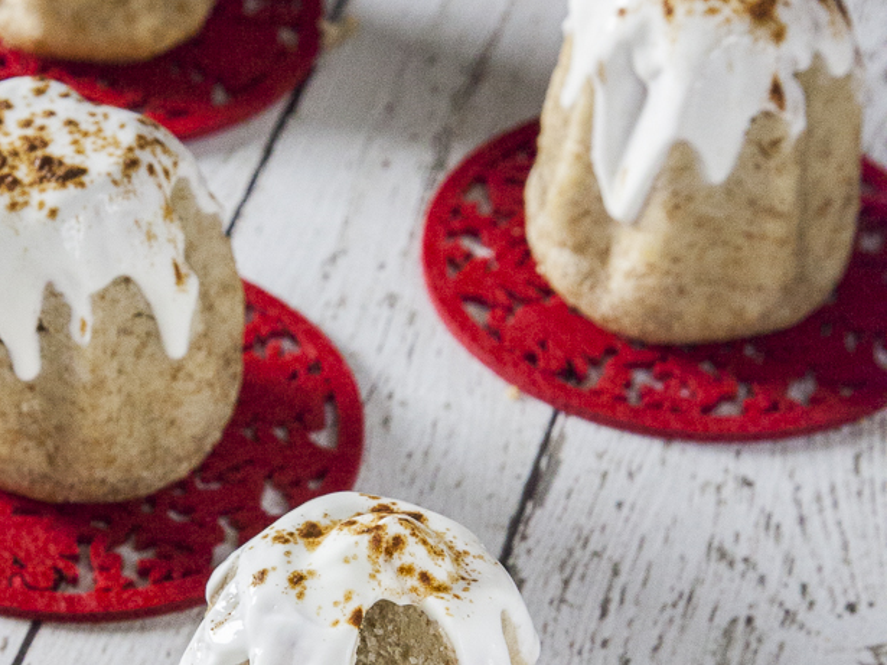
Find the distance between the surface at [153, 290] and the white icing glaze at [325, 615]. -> roughly 9.3 centimeters
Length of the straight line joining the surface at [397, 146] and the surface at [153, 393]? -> roughly 12.7 centimeters
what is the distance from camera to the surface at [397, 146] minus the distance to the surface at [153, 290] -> roughly 11.7 centimeters
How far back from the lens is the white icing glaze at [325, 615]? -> roughly 48.1 centimeters
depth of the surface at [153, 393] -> roughly 56.4 centimeters
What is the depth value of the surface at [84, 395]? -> roughly 56.0 centimeters
